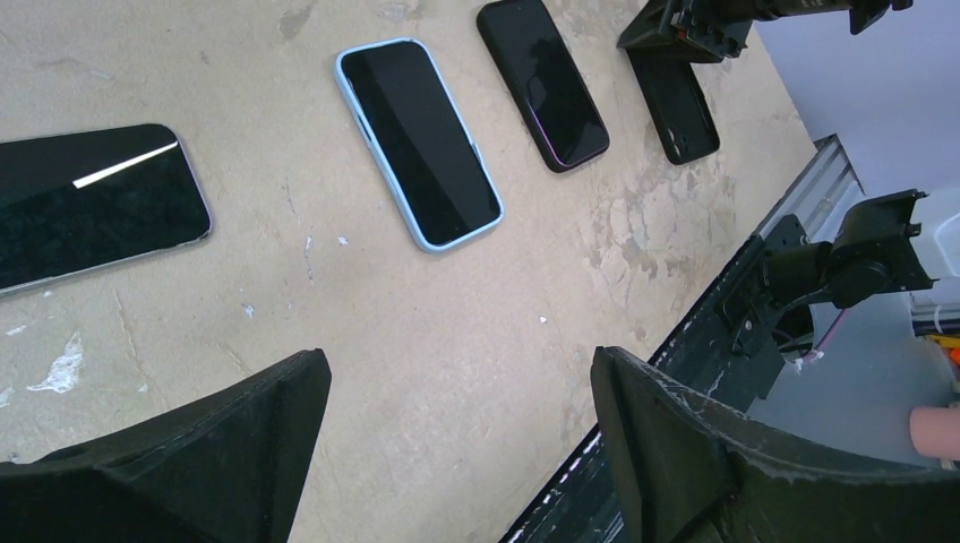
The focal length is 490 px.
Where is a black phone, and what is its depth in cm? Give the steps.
Location: (101, 200)
Edges: (74, 134), (107, 263)
Size in the image = √((107 − 74)² + (263 − 134)²) = 133 px
Actual size ≈ 6.9 cm
Depth = focal length × actual size / size in the image = 490 × 6.9 / 133 = 25.4 cm
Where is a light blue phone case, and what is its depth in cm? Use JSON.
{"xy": [368, 135], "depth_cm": 32.6}
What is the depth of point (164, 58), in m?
0.281
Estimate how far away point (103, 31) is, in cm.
26.8
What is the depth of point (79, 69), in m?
0.260
